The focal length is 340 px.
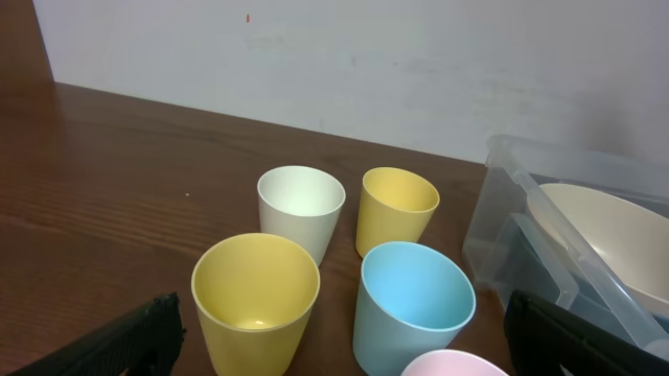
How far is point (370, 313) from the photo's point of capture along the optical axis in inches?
8.50

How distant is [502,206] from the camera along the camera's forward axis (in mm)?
316

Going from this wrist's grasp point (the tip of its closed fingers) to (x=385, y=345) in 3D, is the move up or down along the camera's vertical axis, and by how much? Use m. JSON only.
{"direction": "down", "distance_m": 0.066}

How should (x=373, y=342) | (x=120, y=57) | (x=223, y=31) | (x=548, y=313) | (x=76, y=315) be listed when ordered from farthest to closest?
(x=120, y=57), (x=223, y=31), (x=76, y=315), (x=373, y=342), (x=548, y=313)

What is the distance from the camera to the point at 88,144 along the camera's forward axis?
45.9cm

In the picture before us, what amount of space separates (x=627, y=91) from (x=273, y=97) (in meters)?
0.578

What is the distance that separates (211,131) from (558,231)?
501mm

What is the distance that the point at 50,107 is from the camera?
535 millimetres

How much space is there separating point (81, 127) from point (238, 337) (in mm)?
481

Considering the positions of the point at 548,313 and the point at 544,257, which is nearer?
the point at 548,313

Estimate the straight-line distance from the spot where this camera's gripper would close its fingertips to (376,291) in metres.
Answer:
0.186

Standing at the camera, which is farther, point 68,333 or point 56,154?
point 56,154

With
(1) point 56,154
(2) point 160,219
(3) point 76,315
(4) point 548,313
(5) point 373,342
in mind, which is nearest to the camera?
(4) point 548,313

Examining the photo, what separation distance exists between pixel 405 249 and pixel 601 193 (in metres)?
0.258

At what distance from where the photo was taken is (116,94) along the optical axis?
2.030ft

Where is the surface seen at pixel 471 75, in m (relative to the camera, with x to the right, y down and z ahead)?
(0.219, -0.184, 0.548)

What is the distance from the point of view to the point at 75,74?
619mm

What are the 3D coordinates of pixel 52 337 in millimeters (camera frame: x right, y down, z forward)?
(-201, 105, 237)

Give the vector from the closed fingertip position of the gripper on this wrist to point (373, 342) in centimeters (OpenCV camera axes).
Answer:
(2.5, 6.8, 12.9)

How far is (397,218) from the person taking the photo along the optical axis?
0.996ft

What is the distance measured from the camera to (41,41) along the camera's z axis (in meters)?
0.590

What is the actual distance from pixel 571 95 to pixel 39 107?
0.849m

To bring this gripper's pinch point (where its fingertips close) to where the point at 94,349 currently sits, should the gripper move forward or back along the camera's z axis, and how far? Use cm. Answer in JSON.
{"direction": "back", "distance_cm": 3.3}

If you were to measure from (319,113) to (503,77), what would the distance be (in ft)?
1.015

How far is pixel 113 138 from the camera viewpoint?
1.594 ft

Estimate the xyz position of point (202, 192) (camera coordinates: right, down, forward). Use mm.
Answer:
(-163, 5, 411)
